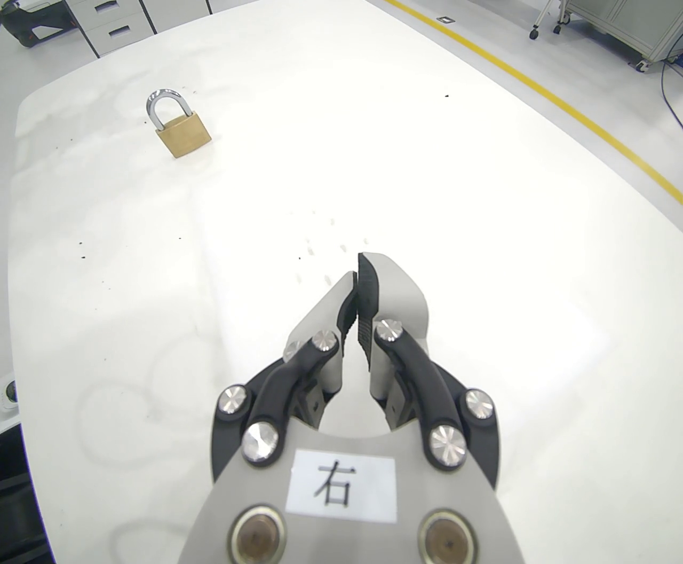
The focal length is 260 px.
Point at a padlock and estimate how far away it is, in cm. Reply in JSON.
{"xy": [183, 134], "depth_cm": 26.5}
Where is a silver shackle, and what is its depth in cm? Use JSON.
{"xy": [164, 93], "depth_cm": 23.1}
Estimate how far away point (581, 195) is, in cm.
23.0
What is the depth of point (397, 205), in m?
0.235
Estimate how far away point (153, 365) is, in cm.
18.7
